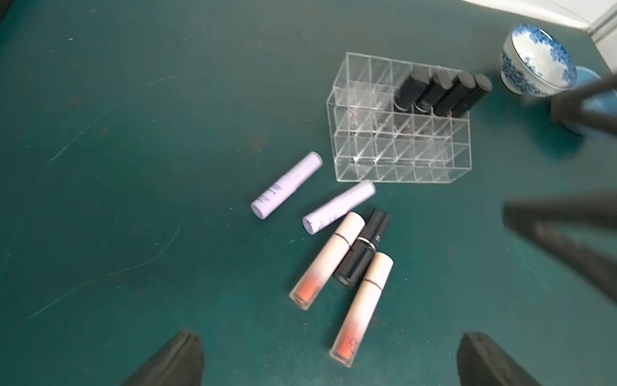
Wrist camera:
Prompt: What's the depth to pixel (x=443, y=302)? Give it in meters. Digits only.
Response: 0.302

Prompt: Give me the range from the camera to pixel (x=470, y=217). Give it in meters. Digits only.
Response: 0.346

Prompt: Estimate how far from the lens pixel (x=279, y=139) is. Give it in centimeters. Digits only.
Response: 32.0

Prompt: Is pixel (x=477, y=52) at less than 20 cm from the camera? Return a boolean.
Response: False

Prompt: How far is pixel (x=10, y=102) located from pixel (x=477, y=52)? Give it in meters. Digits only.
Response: 0.562

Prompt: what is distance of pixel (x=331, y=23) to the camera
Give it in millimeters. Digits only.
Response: 402

